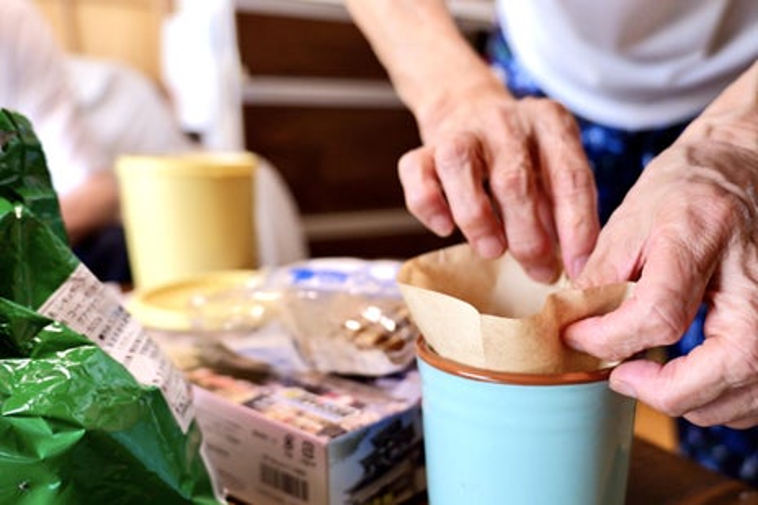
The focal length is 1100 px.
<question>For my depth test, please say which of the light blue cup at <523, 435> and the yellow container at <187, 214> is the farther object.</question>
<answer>The yellow container.</answer>
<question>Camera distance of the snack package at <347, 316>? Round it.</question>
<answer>68 centimeters.</answer>
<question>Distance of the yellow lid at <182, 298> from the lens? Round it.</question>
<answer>82 centimeters.</answer>
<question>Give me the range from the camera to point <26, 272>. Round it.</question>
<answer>54 centimeters.</answer>
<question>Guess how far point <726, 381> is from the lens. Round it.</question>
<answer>51 centimeters.</answer>
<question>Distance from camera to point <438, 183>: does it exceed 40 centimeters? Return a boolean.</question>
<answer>True</answer>
